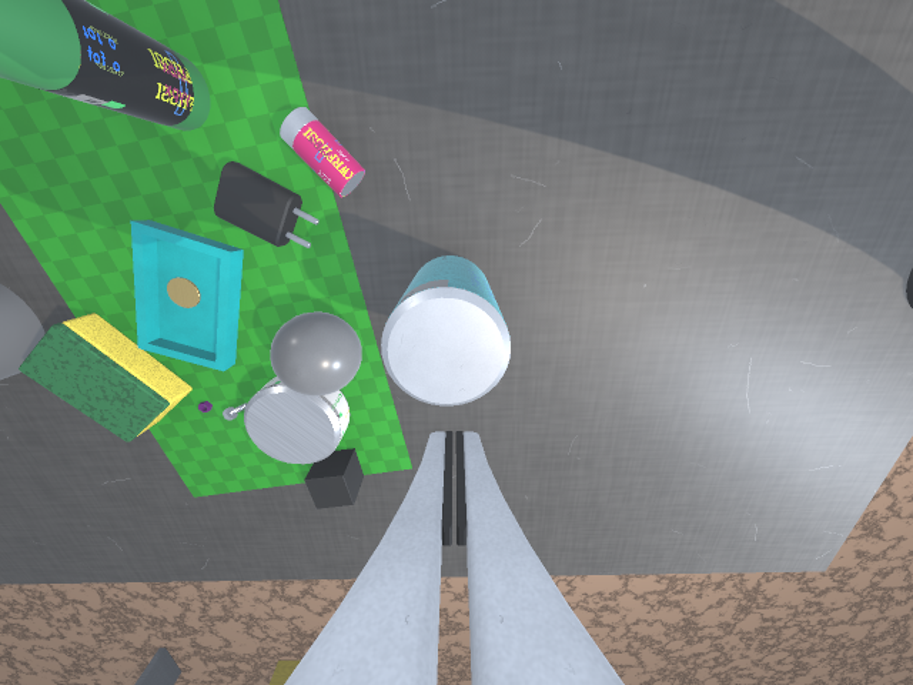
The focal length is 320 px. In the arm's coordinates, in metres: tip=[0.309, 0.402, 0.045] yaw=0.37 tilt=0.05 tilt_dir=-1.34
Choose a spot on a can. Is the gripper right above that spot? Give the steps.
Can: pixel (447, 334)
Where the gripper would land: (455, 351)
Gap right in the image ≈ -0.003 m
Gap up in the image ≈ 0.009 m
Image right, in the arm's axes = (cos(yaw), sin(yaw)) = (cos(0.37), sin(0.37)) = (0.932, 0.362)
Image up, in the arm's axes = (-sin(yaw), cos(yaw)) = (-0.362, 0.932)
Move = gap right × image right + gap up × image up = -0.003 × (0.932, 0.362) + 0.009 × (-0.362, 0.932) = (-0.006, 0.007) m
New position = tip + move = (0.309, 0.402) + (-0.006, 0.007) = (0.303, 0.409) m
Distance to move = √((-0.006)² + 0.007²) = 0.009 m
Lined up (within 0.02 m)? 0.009 < 0.02, so yes
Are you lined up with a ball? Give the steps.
Ball: pixel (315, 354)
Where the gripper would land: (455, 351)
Gap right in the image ≈ -0.097 m
Gap up in the image ≈ -0.029 m
Image right, in the arm's axes = (cos(yaw), sin(yaw)) = (cos(0.37), sin(0.37)) = (0.932, 0.362)
Image up, in the arm's axes = (-sin(yaw), cos(yaw)) = (-0.362, 0.932)
Move = gap right × image right + gap up × image up = -0.097 × (0.932, 0.362) + (-0.029) × (-0.362, 0.932) = (-0.080, -0.062) m
New position = tip + move = (0.309, 0.402) + (-0.080, -0.062) = (0.229, 0.340) m
Distance to move = √((-0.080)² + (-0.062)²) = 0.101 m
Lined up (within 0.02 m)? 0.101 ≥ 0.02, so no
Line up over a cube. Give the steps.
Cube: pixel (335, 480)
Where the gripper would land: (455, 351)
Gap right in the image ≈ -0.112 m
Gap up in the image ≈ -0.170 m
Image right, in the arm's axes = (cos(yaw), sin(yaw)) = (cos(0.37), sin(0.37)) = (0.932, 0.362)
Image up, in the arm's axes = (-sin(yaw), cos(yaw)) = (-0.362, 0.932)
Move = gap right × image right + gap up × image up = -0.112 × (0.932, 0.362) + (-0.170) × (-0.362, 0.932) = (-0.043, -0.199) m
New position = tip + move = (0.309, 0.402) + (-0.043, -0.199) = (0.266, 0.203) m
Distance to move = √((-0.043)² + (-0.199)²) = 0.204 m
Lined up before moving (within 0.02 m)? 0.204 ≥ 0.02, so no
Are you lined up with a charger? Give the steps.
Charger: pixel (258, 206)
Where the gripper would land: (455, 351)
Gap right in the image ≈ -0.138 m
Gap up in the image ≈ 0.067 m
Image right, in the arm's axes = (cos(yaw), sin(yaw)) = (cos(0.37), sin(0.37)) = (0.932, 0.362)
Image up, in the arm's axes = (-sin(yaw), cos(yaw)) = (-0.362, 0.932)
Move = gap right × image right + gap up × image up = -0.138 × (0.932, 0.362) + 0.067 × (-0.362, 0.932) = (-0.153, 0.012) m
New position = tip + move = (0.309, 0.402) + (-0.153, 0.012) = (0.156, 0.414) m
Distance to move = √((-0.153)² + 0.012²) = 0.153 m
Lined up (within 0.02 m)? 0.153 ≥ 0.02, so no
